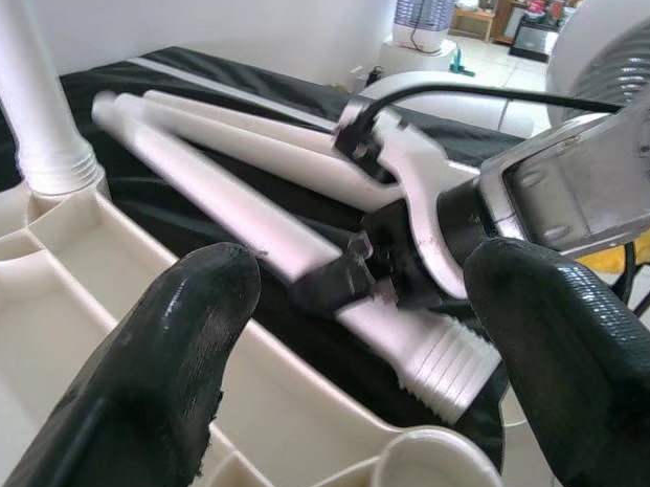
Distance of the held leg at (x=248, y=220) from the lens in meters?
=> Roughly 0.287 meters
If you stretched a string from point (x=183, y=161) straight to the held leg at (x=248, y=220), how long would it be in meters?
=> Roughly 0.094 meters
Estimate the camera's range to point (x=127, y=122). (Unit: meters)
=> Roughly 0.398 meters
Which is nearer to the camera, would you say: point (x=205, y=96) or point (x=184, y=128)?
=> Point (x=184, y=128)
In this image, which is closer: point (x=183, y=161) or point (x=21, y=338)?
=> Point (x=21, y=338)
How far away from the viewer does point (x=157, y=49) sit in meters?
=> Roughly 0.612 meters
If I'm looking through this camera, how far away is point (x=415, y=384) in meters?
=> Roughly 0.226 meters
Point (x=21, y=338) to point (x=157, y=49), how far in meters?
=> Roughly 0.521 meters
